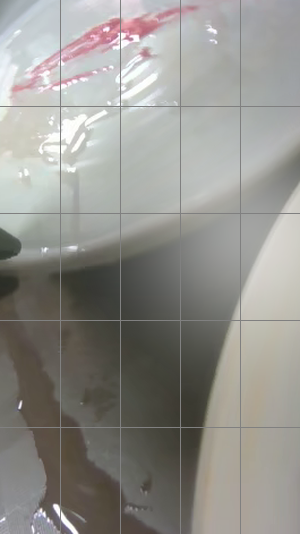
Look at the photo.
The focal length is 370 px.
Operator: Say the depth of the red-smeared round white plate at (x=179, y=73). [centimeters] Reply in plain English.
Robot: The red-smeared round white plate at (x=179, y=73) sits about 11.1 cm away.
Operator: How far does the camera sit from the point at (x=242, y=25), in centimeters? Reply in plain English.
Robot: Maybe 10.9 cm.
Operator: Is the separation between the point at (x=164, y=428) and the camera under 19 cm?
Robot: Yes
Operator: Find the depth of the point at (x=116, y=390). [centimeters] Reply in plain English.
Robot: I'd estimate 8.5 cm.
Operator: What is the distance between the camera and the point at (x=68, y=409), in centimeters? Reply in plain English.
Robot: 8.7 cm or so.
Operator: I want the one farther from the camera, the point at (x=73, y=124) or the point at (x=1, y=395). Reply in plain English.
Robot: Farther: the point at (x=73, y=124)
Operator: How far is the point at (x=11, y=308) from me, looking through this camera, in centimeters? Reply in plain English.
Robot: Maybe 11.1 cm.
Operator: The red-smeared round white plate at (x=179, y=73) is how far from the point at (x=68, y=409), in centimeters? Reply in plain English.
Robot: ~10.0 cm
